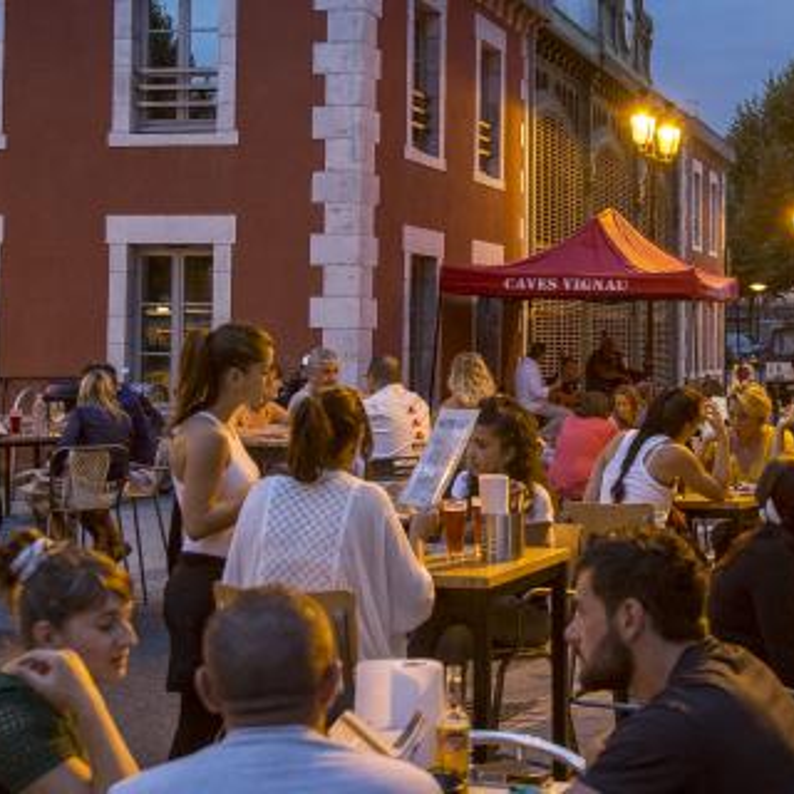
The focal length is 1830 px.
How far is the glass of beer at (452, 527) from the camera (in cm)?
692.2
